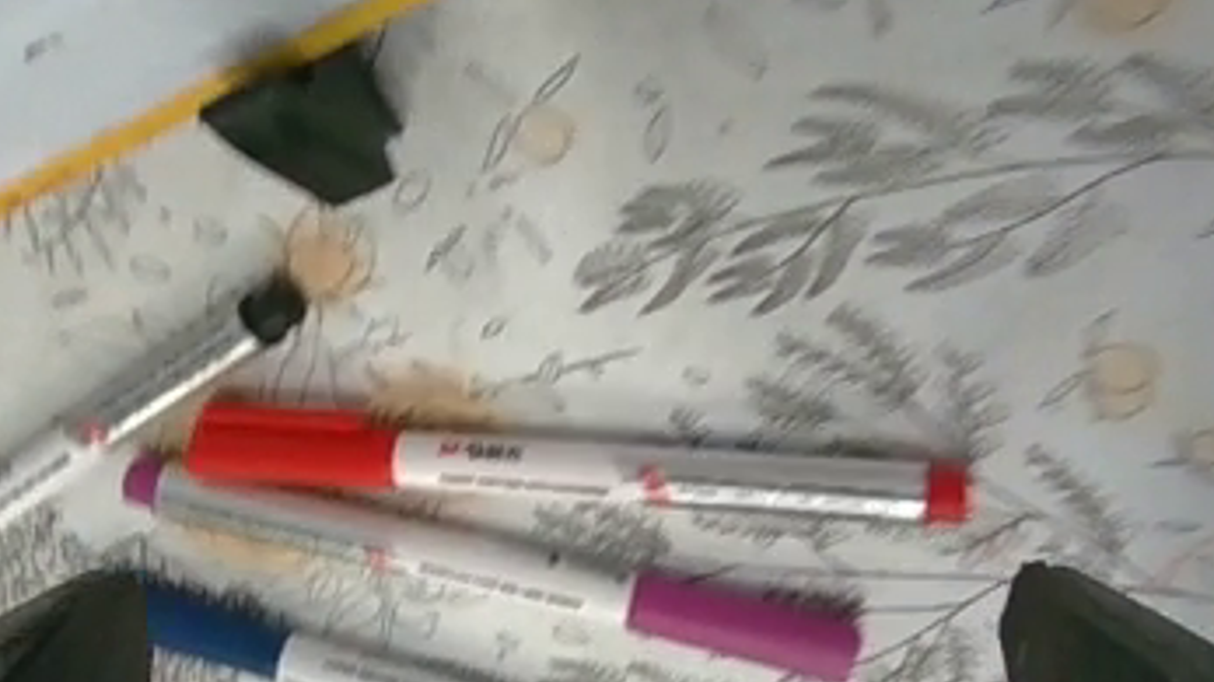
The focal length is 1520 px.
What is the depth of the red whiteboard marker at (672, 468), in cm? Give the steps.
Physical size ≈ 13.9 cm
Edge pixels: (191, 441), (966, 485)
Apparent size = √((966 − 191)² + (485 − 441)²) = 776 px
Depth = focal length × physical size ÷ apparent size = 1520 × 13.9 ÷ 776 = 27.2 cm
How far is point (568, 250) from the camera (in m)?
0.252
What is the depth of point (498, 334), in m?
0.264
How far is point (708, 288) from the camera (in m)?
0.250
